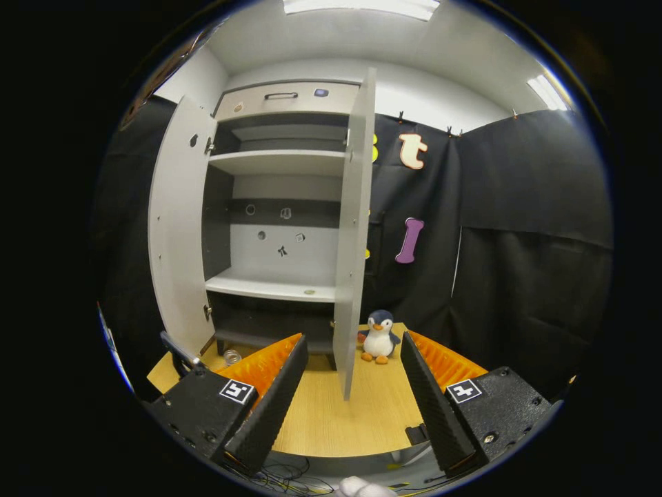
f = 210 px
Checking: how far is the toy penguin at (379, 337) from my camera right now? Answer in centimetres. Don't use digits. Sixty-seven centimetres
Checking: how far is point (378, 183) from my camera right now? Answer in centimetres. Don't use digits. One hundred four centimetres
Checking: how far is point (483, 140) from my camera right now? Answer in centimetres. Don't use digits. Seventy-six centimetres
Checking: how far is point (447, 213) from my camera right now? Answer in centimetres. Don't use digits. One hundred ten centimetres
Checking: how far is point (272, 380) from my camera right now? Answer in centimetres. Don't use digits. Eight centimetres
Checking: how far is point (361, 242) from my camera right now? Answer in centimetres. Don't use digits. Thirty-two centimetres
How far back from the lens is point (403, 160)? Answer in centimetres. Don't use digits. One hundred one centimetres
From where this photo was taken, how far away is point (207, 322)? Answer in centimetres. Don't use digits. Fifty-five centimetres
